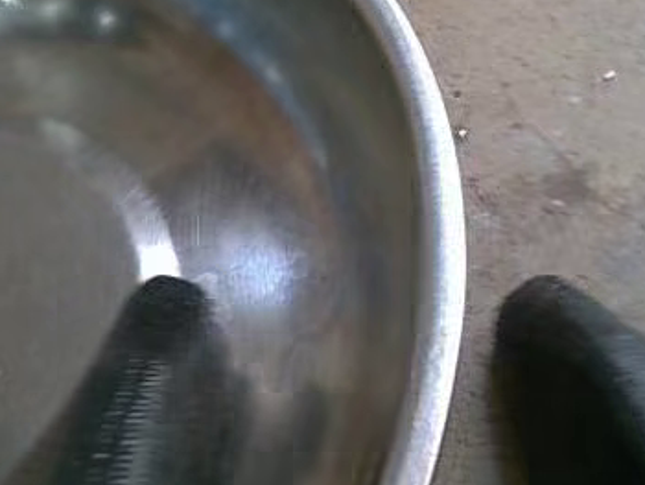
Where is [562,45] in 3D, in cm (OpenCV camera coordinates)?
(4.4, -3.6, 13.8)

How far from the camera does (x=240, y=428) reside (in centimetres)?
10.6

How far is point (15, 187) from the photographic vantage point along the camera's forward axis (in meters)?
0.143

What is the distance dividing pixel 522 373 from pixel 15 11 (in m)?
0.129

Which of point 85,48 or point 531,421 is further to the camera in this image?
point 85,48

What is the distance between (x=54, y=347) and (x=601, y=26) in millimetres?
113

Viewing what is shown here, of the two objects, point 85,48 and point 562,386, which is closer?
point 562,386

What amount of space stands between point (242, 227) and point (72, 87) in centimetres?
5.4

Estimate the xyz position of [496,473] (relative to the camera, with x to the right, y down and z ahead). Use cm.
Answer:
(2.3, 3.0, 9.8)

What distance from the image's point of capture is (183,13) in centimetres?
14.3

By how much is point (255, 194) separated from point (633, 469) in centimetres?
7.6

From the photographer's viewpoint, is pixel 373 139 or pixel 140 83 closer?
pixel 373 139

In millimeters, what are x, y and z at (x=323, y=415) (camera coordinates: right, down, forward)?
(0, 23, 100)

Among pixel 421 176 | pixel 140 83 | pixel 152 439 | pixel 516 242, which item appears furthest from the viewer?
pixel 140 83

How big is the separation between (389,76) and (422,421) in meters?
0.049

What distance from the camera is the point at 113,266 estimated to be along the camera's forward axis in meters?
0.130

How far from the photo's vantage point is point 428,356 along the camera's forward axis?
7.8 cm

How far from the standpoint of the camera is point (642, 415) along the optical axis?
0.228 feet

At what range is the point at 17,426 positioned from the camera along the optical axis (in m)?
0.115

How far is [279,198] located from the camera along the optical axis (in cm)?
12.4

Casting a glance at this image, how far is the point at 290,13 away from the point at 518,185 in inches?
1.87

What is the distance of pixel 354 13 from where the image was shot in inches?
4.35

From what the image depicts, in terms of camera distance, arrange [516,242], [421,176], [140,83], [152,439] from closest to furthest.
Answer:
[152,439], [421,176], [516,242], [140,83]
